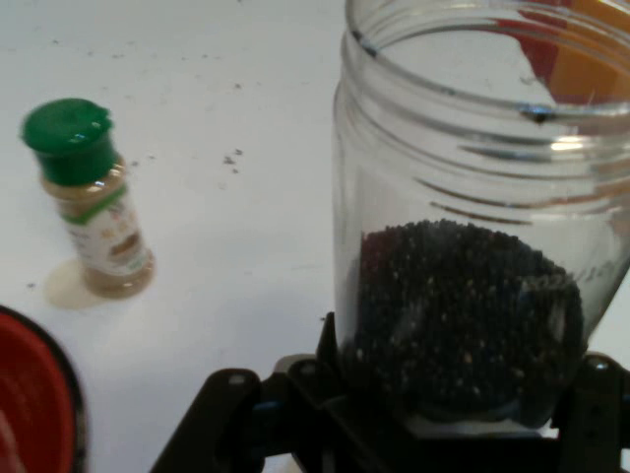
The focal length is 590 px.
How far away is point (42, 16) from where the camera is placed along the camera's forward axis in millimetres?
560

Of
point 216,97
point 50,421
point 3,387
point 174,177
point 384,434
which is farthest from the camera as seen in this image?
point 216,97

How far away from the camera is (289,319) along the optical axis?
1.014ft

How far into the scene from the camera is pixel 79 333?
306 mm

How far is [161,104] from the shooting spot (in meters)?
0.45

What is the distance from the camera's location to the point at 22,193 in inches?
15.08

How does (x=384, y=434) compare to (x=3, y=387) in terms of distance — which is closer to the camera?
(x=384, y=434)

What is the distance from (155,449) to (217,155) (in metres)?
0.21

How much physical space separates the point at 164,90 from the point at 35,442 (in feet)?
0.98

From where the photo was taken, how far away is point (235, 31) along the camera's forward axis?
0.54 m

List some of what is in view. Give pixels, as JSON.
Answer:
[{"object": "jar", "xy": [473, 255]}]

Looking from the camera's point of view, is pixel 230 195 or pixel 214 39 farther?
pixel 214 39

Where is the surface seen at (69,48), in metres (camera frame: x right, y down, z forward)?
(-0.211, -0.161, 0.515)

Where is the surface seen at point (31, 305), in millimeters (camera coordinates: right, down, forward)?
(-151, 37, 319)

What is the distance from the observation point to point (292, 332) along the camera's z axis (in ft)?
1.00

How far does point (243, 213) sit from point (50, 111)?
132 millimetres

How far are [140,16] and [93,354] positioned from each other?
373mm

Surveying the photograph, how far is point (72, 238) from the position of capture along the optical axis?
29.3 cm
